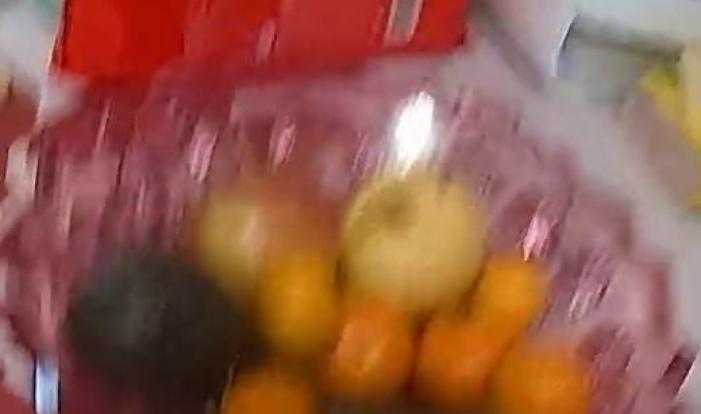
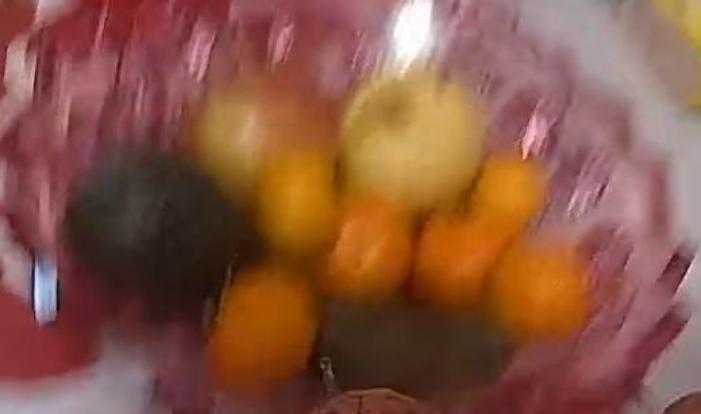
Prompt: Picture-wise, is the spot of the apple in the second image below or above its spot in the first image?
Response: Above

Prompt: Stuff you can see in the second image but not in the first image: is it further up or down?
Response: Down

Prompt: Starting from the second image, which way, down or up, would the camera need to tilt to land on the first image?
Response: Up

